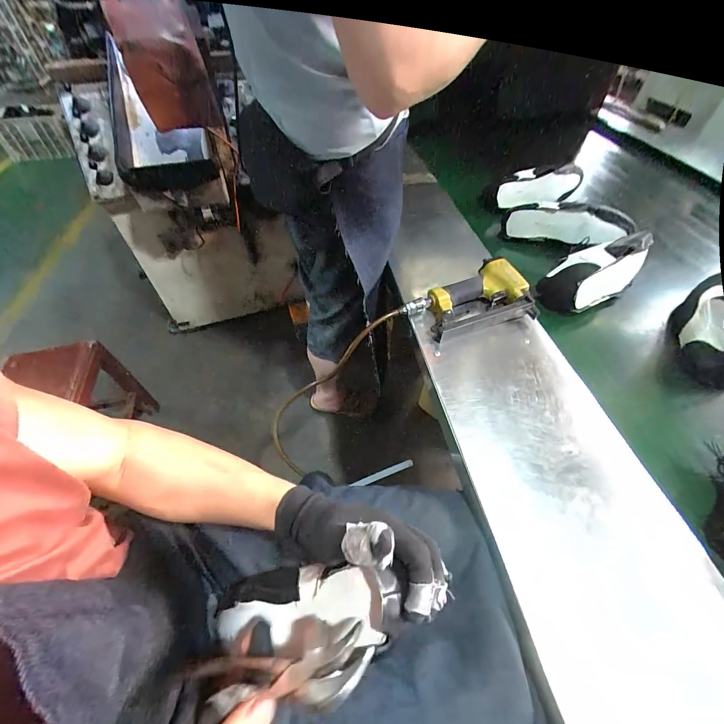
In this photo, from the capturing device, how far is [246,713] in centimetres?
20.9

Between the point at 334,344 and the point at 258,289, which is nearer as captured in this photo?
the point at 334,344

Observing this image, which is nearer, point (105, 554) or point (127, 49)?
point (105, 554)

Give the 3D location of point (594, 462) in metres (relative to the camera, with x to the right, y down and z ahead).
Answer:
(0.301, 0.130, 0.431)

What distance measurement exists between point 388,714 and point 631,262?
795 millimetres

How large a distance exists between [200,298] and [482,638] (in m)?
1.35

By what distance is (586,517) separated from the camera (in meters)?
0.39

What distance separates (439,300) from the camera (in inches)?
22.99

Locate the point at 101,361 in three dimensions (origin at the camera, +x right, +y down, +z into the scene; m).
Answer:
(-0.758, -0.001, 0.967)

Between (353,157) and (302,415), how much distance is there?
2.989 feet

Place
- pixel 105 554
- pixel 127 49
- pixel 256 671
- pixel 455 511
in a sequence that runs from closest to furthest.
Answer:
pixel 256 671
pixel 105 554
pixel 455 511
pixel 127 49

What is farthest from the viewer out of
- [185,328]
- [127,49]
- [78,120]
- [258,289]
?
[185,328]

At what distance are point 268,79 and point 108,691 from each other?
70.0 centimetres

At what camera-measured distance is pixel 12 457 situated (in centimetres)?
21.2

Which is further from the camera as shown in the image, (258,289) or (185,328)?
(185,328)

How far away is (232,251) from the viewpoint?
1167mm

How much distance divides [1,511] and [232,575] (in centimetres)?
25.9

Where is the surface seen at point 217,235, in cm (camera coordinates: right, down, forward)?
(-48.2, -42.3, 111.0)

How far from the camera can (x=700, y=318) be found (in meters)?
0.58

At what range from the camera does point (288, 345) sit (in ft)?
4.51

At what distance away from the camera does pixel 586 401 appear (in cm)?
48.9

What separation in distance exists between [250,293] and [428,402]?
814 millimetres

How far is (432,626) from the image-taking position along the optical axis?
0.35 metres
